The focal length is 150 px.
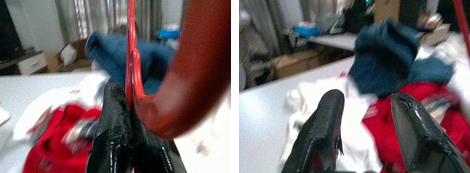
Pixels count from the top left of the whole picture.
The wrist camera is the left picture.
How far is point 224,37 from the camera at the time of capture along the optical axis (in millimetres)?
55

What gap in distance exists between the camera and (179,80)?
0.213ft

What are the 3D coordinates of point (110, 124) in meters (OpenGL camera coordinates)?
(-0.001, -0.017, -0.063)

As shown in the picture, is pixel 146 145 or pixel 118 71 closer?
pixel 146 145

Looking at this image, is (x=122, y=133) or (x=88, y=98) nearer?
(x=122, y=133)

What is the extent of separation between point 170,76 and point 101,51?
0.214 meters

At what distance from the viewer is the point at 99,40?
263 millimetres

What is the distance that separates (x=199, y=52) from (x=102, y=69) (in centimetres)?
21.4

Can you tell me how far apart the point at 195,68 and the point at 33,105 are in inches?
13.44

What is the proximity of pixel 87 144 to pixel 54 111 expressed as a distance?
0.119m

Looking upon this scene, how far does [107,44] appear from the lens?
0.832 feet

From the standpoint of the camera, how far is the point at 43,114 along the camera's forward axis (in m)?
0.293

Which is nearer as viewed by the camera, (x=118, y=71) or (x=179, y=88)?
(x=179, y=88)

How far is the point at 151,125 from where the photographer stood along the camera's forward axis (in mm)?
68

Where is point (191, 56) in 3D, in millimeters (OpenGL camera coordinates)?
(34, 12, -63)

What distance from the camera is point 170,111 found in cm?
6.5

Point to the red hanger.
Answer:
[130, 54]

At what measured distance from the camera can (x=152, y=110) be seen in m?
0.069
